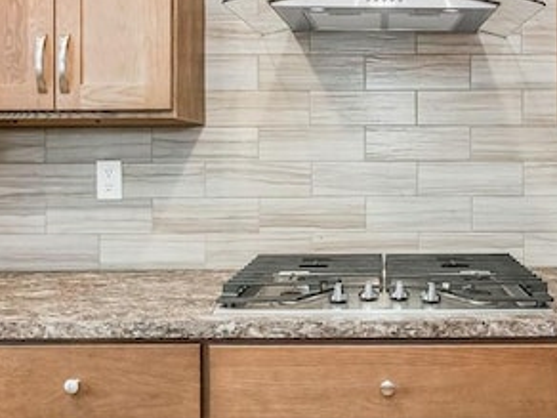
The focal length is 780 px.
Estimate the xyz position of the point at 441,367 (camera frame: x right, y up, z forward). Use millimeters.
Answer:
(356, -344, 1705)

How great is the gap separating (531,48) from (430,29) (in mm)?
333

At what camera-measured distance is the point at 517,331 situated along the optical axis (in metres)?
1.67

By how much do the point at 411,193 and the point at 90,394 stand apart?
3.57ft

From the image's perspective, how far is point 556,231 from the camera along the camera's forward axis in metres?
2.34

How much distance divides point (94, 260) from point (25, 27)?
75 cm

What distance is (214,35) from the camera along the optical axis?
2401 millimetres

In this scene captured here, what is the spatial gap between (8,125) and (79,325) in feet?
2.71

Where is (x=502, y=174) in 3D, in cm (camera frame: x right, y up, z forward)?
(69, 10, 234)

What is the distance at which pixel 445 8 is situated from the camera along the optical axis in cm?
192

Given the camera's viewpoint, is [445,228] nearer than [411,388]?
No

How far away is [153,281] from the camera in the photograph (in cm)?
226

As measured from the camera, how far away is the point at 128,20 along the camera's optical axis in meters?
2.06

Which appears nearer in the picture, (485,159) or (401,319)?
(401,319)

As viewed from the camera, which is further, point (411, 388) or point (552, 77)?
point (552, 77)

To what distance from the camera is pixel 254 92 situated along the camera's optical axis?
2406mm

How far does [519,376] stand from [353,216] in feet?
2.79

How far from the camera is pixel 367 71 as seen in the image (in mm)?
2354

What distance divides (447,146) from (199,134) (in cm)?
76

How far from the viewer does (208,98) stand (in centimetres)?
243

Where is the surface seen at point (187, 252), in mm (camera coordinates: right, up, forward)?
(-270, -131, 2465)
